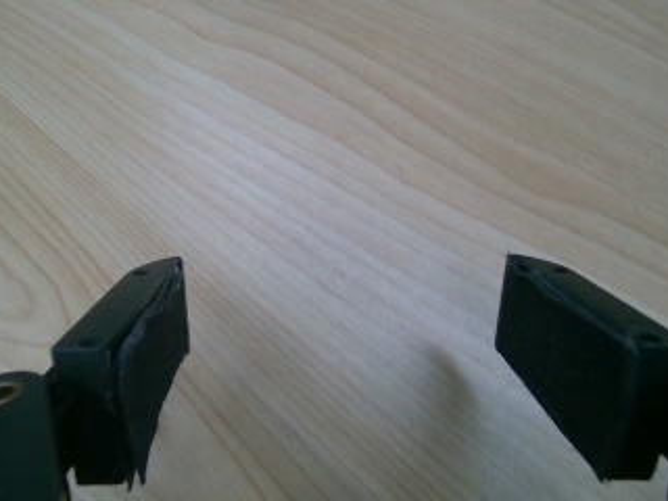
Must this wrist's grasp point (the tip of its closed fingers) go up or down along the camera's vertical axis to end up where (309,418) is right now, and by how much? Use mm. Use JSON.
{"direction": "down", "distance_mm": 36}

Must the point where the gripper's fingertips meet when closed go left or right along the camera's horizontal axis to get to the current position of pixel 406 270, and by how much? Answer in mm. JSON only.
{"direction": "right", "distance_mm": 19}

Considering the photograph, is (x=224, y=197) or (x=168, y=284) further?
(x=224, y=197)

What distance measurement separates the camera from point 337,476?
0.11 m

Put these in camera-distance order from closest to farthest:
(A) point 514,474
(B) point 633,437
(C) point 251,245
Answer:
(B) point 633,437
(A) point 514,474
(C) point 251,245

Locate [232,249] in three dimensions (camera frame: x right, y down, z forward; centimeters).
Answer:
(-3.0, 0.0, 13.3)

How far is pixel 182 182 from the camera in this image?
0.468 feet

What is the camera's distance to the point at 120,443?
0.06 metres

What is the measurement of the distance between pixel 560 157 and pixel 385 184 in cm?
6.1

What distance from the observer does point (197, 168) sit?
0.478 ft

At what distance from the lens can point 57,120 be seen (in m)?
0.15

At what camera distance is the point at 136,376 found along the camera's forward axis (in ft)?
0.22

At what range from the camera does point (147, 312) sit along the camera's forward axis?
0.236 feet

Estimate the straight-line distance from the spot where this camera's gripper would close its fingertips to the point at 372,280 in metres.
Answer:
0.02

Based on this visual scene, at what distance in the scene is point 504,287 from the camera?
0.311 feet

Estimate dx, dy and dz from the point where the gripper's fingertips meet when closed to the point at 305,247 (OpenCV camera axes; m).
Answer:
(-0.010, -0.007, 0.023)

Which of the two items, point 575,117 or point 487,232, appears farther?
point 575,117

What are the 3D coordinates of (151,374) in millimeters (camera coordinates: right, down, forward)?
(-30, 20, 72)

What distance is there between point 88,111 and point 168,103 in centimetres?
2.8

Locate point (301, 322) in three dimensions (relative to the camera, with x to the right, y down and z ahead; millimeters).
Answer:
(-9, 20, 125)

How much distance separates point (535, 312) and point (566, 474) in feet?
0.18

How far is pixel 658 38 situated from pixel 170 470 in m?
0.23

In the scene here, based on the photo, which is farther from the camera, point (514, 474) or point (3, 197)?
point (3, 197)

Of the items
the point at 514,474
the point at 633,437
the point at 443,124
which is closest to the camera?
the point at 633,437

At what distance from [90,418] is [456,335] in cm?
9.4

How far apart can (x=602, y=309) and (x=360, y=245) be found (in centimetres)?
7.3

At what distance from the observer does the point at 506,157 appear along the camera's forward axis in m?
0.16
